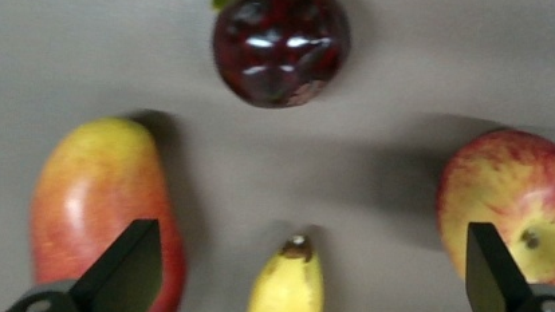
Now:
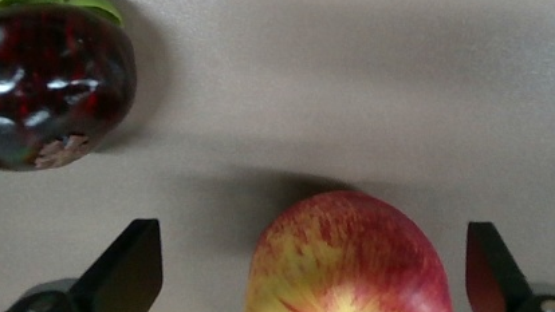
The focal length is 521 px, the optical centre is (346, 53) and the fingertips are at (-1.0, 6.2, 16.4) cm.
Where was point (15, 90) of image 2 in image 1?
[276, 45]
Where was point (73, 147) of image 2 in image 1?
[314, 90]
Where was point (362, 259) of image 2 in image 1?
[549, 174]
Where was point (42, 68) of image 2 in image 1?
[292, 30]
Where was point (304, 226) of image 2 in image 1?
[494, 152]
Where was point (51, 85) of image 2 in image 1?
[298, 42]
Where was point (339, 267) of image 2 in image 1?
[531, 180]
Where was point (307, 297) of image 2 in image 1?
[508, 201]
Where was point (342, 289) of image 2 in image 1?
[534, 197]
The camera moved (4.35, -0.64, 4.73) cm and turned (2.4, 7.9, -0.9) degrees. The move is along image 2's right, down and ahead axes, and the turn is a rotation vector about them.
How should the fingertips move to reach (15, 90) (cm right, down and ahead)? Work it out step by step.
Same point in image 1: (276, 45)
Lens distortion: small
Corrected for the turn = (276, 45) rotated by (-2.4, -7.9, 0.9) degrees = (201, 65)
Disparity in x = 201 - 15 = 186 px
Pixels from centre = 201 - 346 = -145 px
Depth = (focal length × move right - pixels from centre × move ahead) / disparity = (521 × 4.35 - (-145) × 4.73) / 186 = (2266.35 - (-685.85)) / 186 = 2952.2 / 186 = 15.9 cm
Right of the camera = (x - centre x) × depth / focal length = (15 - 346) × 15.9 / 521 = -10.1 cm
Down from the camera = (y - centre y) × depth / focal length = (90 - 53) × 15.9 / 521 = 1.1 cm
From the fingertips = (right, down, depth) - fingertips = (-10.1, 1.1, 15.9) - (-1.0, 6.2, 16.4) = (-9.1, -5.1, -0.5) cm
Would the fingertips close on that exact spot? no
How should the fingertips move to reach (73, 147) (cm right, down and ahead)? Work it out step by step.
Same point in image 1: (314, 90)
Lens distortion: small
Corrected for the turn = (314, 90) rotated by (-2.4, -7.9, 0.9) degrees = (240, 112)
Disparity in x = 240 - 73 = 167 px
Pixels from centre = 240 - 346 = -106 px
Depth = (focal length × move right - pixels from centre × move ahead) / disparity = (521 × 4.35 - (-106) × 4.73) / 167 = (2266.35 - (-501.38)) / 167 = 2767.73 / 167 = 16.6 cm
Right of the camera = (x - centre x) × depth / focal length = (73 - 346) × 16.6 / 521 = -8.7 cm
Down from the camera = (y - centre y) × depth / focal length = (147 - 53) × 16.6 / 521 = 3.0 cm
From the fingertips = (right, down, depth) - fingertips = (-8.7, 3.0, 16.6) - (-1.0, 6.2, 16.4) = (-7.7, -3.2, 0.2) cm
Would the fingertips close on that exact spot? no
